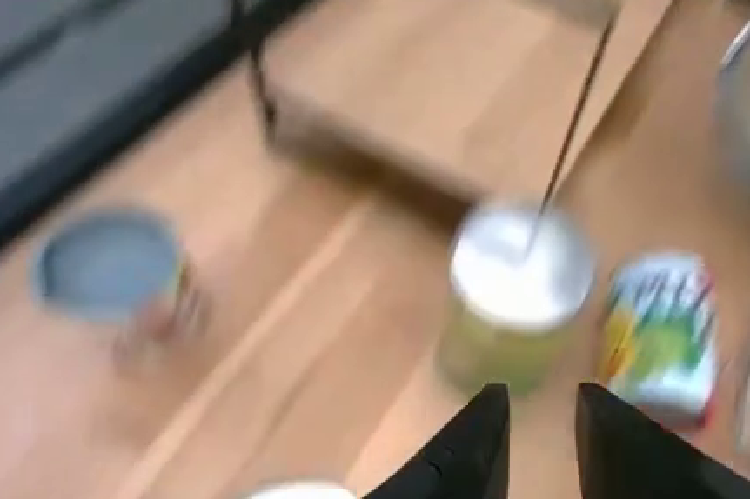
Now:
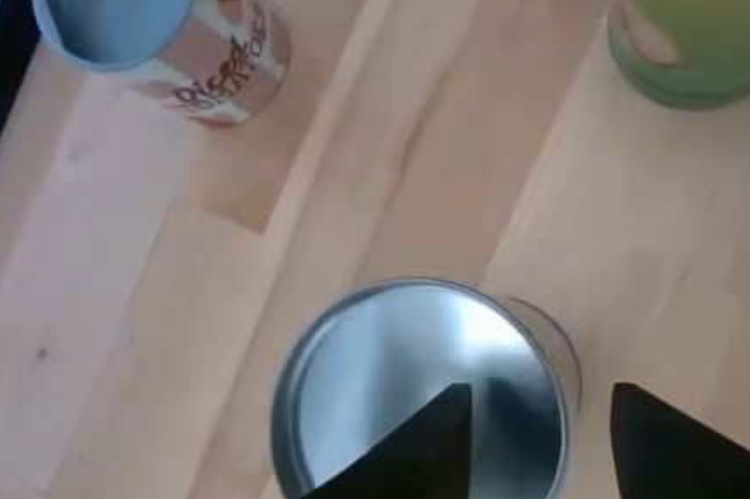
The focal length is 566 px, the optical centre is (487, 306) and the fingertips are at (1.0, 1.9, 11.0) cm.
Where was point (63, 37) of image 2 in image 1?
[47, 282]
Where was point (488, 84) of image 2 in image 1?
[349, 373]
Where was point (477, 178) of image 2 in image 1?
[333, 435]
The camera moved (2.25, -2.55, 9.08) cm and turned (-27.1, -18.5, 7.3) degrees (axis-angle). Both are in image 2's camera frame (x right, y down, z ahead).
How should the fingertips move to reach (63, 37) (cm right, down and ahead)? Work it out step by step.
In image 1: (47, 282)
Lens distortion: small
With the camera's turn undone = (47, 282) rotated by (27.1, 18.5, -7.3) degrees = (244, 61)
Shift in x = 244 - 63 = 181 px
Pixels from centre = 244 - 487 = -243 px
Depth = (focal length * move right - pixels from centre * move ahead) / shift = (566 * 2.25 - (-243) * 9.08) / 181 = (1273.5 - (-2206.44)) / 181 = 3479.94 / 181 = 19.2 cm
Right of the camera ~ -14.6 cm
Down from the camera ~ -9.3 cm
Offset = (right, down, depth) - fingertips = (-14.6, -9.3, 19.2) - (1.0, 1.9, 11.0) = (-15.6, -11.2, 8.2) cm
Between the fingers? no
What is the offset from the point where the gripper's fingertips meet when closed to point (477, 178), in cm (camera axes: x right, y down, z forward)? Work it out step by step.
In image 1: (333, 435)
Lens distortion: small
With the camera's turn undone = (333, 435) rotated by (27.1, 18.5, -7.3) degrees = (522, 167)
Shift in x = 522 - 477 = 45 px
Pixels from centre = 522 - 487 = 35 px
Depth = (focal length * move right - pixels from centre * move ahead) / shift = (566 * 2.25 - 35 * 9.08) / 45 = (1273.5 - 317.8) / 45 = 955.7 / 45 = 21.2 cm
Right of the camera = (x - centre x) * depth / focal length = (477 - 487) * 21.2 / 566 = -0.4 cm
Down from the camera = (y - centre y) * depth / focal length = (178 - 306) * 21.2 / 566 = -4.8 cm
Offset = (right, down, depth) - fingertips = (-0.4, -4.8, 21.2) - (1.0, 1.9, 11.0) = (-1.4, -6.7, 10.2) cm
Between the fingers? no
